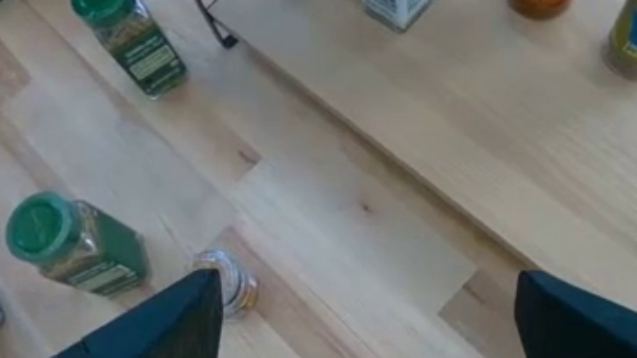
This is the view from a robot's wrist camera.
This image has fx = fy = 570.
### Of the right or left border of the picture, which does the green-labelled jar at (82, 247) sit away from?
right

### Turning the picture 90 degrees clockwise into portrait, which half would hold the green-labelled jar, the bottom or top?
top

